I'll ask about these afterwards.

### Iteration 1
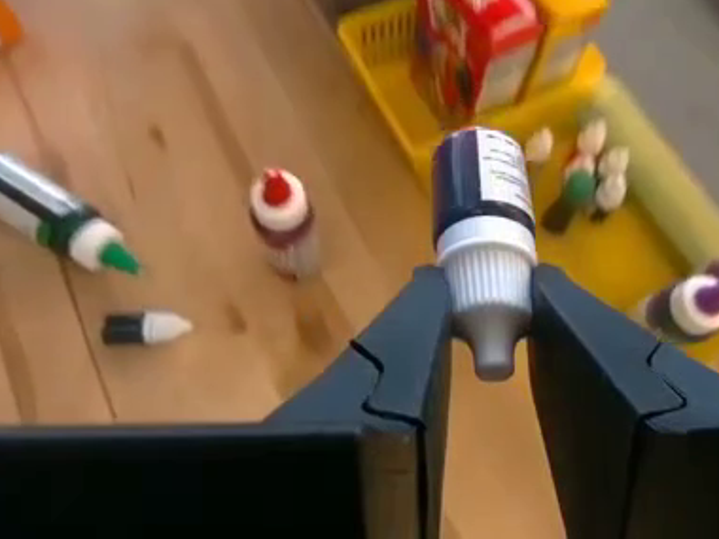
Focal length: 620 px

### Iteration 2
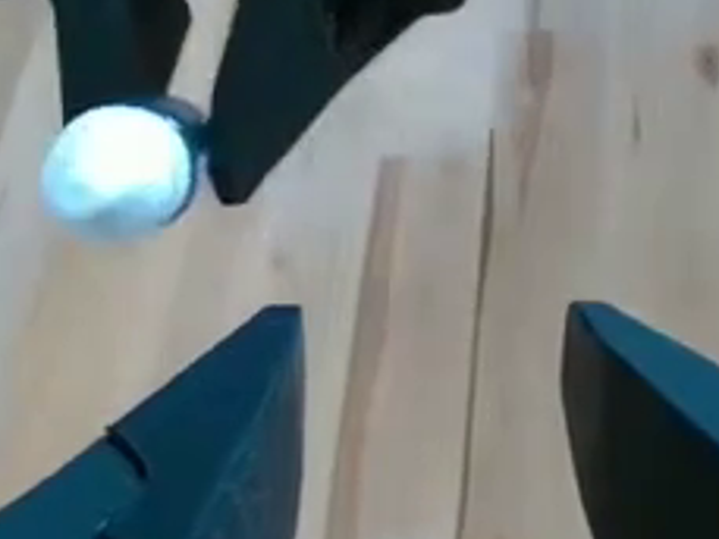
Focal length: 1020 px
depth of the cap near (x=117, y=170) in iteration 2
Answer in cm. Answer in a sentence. From the lens, the cap near (x=117, y=170) in iteration 2 is about 12.3 centimetres away.
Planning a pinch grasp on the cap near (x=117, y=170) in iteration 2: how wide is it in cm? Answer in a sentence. The real width of the cap near (x=117, y=170) in iteration 2 is roughly 1.9 centimetres.
